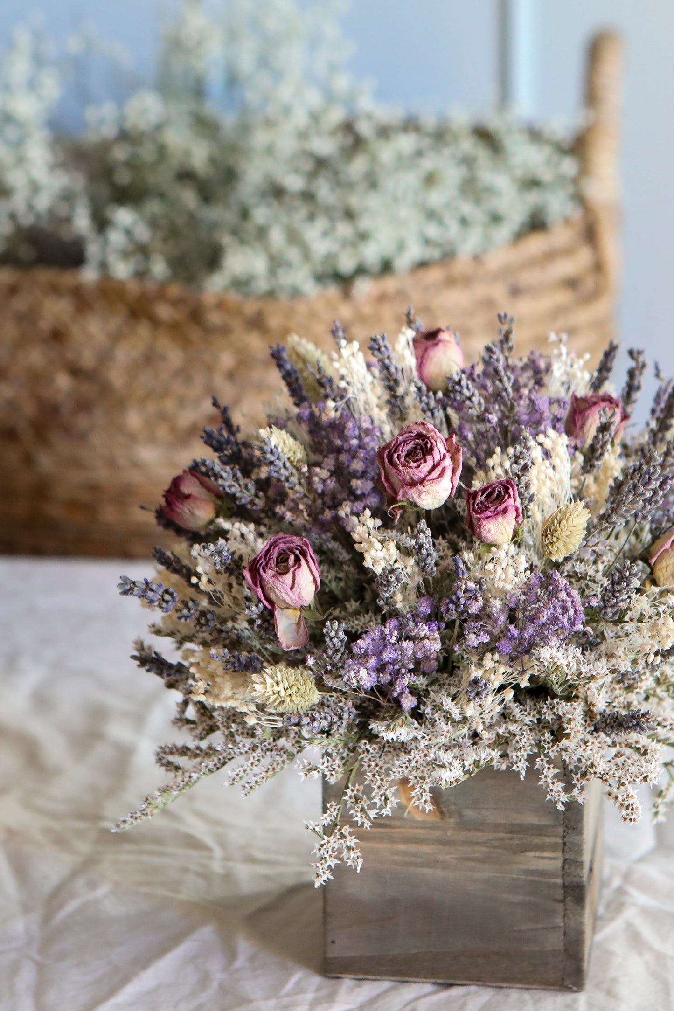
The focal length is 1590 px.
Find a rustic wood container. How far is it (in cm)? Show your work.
Position in the image: (471, 889)
Edge pixels: (325, 924), (600, 859)
Apparent size = √((600 − 325)² + (924 − 859)²) = 283 px
Actual size ≈ 14.1 cm
Distance = focal length × actual size ÷ apparent size = 1590 × 14.1 ÷ 283 = 79.2 cm
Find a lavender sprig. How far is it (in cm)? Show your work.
Position in the image: (389, 375)
Edge pixels: (377, 334), (401, 417)
Apparent size = √((401 − 377)² + (417 − 334)²) = 86 px
Actual size ≈ 4.2 cm
Distance = focal length × actual size ÷ apparent size = 1590 × 4.2 ÷ 86 = 77.7 cm
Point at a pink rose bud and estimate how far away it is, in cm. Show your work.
Position in the image: (286, 585)
Edge pixels: (280, 534), (292, 648)
Apparent size = √((292 − 280)² + (648 − 534)²) = 115 px
Actual size ≈ 5.2 cm
Distance = focal length × actual size ÷ apparent size = 1590 × 5.2 ÷ 115 = 71.9 cm
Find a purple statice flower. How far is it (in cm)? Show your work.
Position in the image: (343, 462)
Edge pixels: (320, 405), (353, 512)
Apparent size = √((353 − 320)² + (512 − 405)²) = 112 px
Actual size ≈ 5.4 cm
Distance = focal length × actual size ÷ apparent size = 1590 × 5.4 ÷ 112 = 76.7 cm
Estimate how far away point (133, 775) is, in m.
1.060
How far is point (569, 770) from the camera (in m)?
0.768
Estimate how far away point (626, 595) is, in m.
0.731
